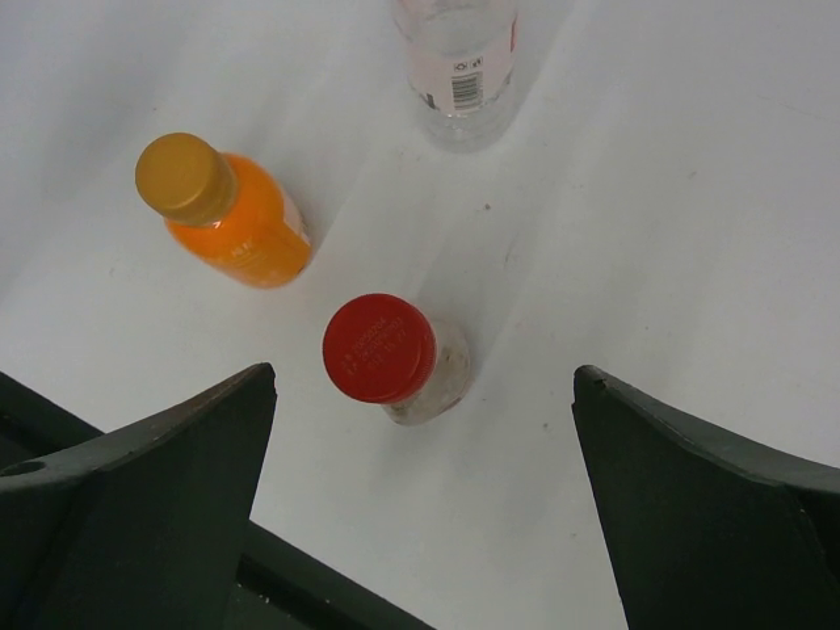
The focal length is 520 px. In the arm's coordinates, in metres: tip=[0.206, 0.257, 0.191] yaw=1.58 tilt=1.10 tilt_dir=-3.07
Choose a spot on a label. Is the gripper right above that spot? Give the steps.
Label: pixel (456, 85)
Spot straight below the gripper: (446, 394)
Error right in the image ≈ 0.006 m
Error up in the image ≈ 0.160 m
Image right, in the arm's axes = (cos(yaw), sin(yaw)) = (cos(1.58), sin(1.58)) = (-0.009, 1.000)
Image up, in the arm's axes = (-sin(yaw), cos(yaw)) = (-1.000, -0.009)
Move = error right × image right + error up × image up = 0.006 × (-0.009, 1.000) + 0.160 × (-1.000, -0.009) = (-0.160, 0.005) m
Goal = tip + move = (0.206, 0.257) + (-0.160, 0.005) = (0.046, 0.262) m
Distance to move = √((-0.160)² + 0.005²) = 0.160 m
Lined up (within 0.02 m)? 0.160 ≥ 0.02, so no
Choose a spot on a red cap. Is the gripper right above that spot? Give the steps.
Red cap: pixel (381, 348)
Spot straight below the gripper: (446, 394)
Error right in the image ≈ -0.018 m
Error up in the image ≈ 0.013 m
Image right, in the arm's axes = (cos(yaw), sin(yaw)) = (cos(1.58), sin(1.58)) = (-0.009, 1.000)
Image up, in the arm's axes = (-sin(yaw), cos(yaw)) = (-1.000, -0.009)
Move = error right × image right + error up × image up = -0.018 × (-0.009, 1.000) + 0.013 × (-1.000, -0.009) = (-0.013, -0.018) m
Goal = tip + move = (0.206, 0.257) + (-0.013, -0.018) = (0.193, 0.239) m
Distance to move = √((-0.013)² + (-0.018)²) = 0.022 m
Lined up (within 0.02 m)? 0.022 ≥ 0.02, so no
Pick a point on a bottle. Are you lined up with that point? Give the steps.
Bottle: pixel (223, 206)
Spot straight below the gripper: (446, 394)
Error right in the image ≈ -0.106 m
Error up in the image ≈ 0.091 m
Image right, in the arm's axes = (cos(yaw), sin(yaw)) = (cos(1.58), sin(1.58)) = (-0.009, 1.000)
Image up, in the arm's axes = (-sin(yaw), cos(yaw)) = (-1.000, -0.009)
Move = error right × image right + error up × image up = -0.106 × (-0.009, 1.000) + 0.091 × (-1.000, -0.009) = (-0.090, -0.107) m
Goal = tip + move = (0.206, 0.257) + (-0.090, -0.107) = (0.116, 0.150) m
Distance to move = √((-0.090)² + (-0.107)²) = 0.140 m
Lined up (within 0.02 m)? 0.140 ≥ 0.02, so no
